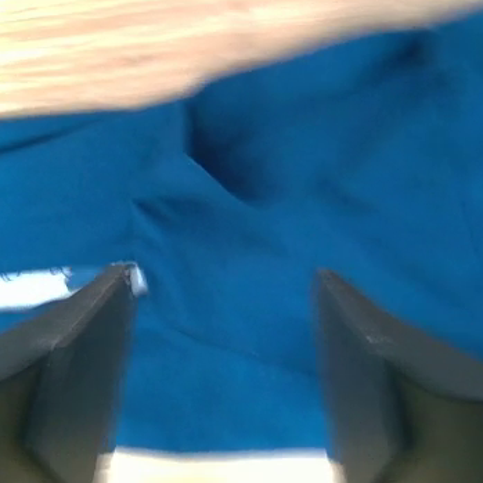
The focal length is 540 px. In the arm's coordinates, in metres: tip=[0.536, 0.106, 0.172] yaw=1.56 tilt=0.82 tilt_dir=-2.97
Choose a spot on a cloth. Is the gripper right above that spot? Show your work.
Cloth: pixel (407, 159)
Going straight down, the gripper lands at: (273, 227)
Gap right in the picture ≈ 0.069 m
Gap up in the picture ≈ 0.037 m
Picture right, in the arm's axes = (cos(yaw), sin(yaw)) = (cos(1.56), sin(1.56)) = (0.011, 1.000)
Picture up, in the arm's axes = (-sin(yaw), cos(yaw)) = (-1.000, 0.011)
Move = gap right × picture right + gap up × picture up = 0.069 × (0.011, 1.000) + 0.037 × (-1.000, 0.011) = (-0.036, 0.069) m
Target = tip + move = (0.536, 0.106) + (-0.036, 0.069) = (0.500, 0.175) m
Length of the move = √((-0.036)² + 0.069²) = 0.078 m
Lined up (within 0.02 m)? 0.078 ≥ 0.02, so no
